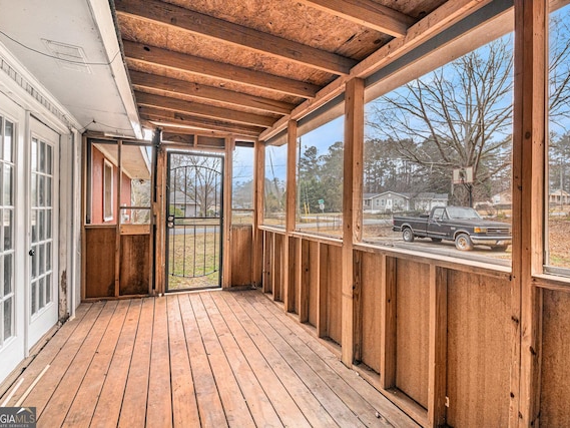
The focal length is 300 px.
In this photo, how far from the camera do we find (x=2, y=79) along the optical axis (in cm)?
204

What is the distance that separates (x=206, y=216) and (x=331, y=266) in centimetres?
248

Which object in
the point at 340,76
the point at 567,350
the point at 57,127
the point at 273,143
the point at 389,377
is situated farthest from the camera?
the point at 273,143

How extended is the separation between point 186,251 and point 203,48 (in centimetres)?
311

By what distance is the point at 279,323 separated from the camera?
3.42 metres

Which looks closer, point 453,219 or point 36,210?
point 453,219

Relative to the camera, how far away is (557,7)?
1277mm

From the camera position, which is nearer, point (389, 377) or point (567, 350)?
point (567, 350)

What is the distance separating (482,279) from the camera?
5.18 ft

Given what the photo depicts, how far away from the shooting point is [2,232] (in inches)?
88.6

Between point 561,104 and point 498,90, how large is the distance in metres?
0.31

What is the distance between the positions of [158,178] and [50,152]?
1355mm

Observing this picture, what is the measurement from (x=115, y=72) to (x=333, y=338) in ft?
9.67

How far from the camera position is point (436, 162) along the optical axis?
182 cm

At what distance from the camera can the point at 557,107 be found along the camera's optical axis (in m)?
1.28

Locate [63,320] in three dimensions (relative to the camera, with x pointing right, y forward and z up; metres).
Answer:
(-2.51, 3.44, -1.21)

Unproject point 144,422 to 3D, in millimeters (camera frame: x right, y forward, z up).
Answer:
(-848, 1822, -1263)

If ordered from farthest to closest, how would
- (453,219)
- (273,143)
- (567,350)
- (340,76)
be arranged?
(273,143)
(340,76)
(453,219)
(567,350)

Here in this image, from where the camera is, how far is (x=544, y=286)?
1247 mm

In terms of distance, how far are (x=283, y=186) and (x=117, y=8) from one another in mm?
2557

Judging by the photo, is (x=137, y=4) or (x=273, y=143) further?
(x=273, y=143)

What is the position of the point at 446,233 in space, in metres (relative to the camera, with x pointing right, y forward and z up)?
(0.99, 1.79, -0.12)

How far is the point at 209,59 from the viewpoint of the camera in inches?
103
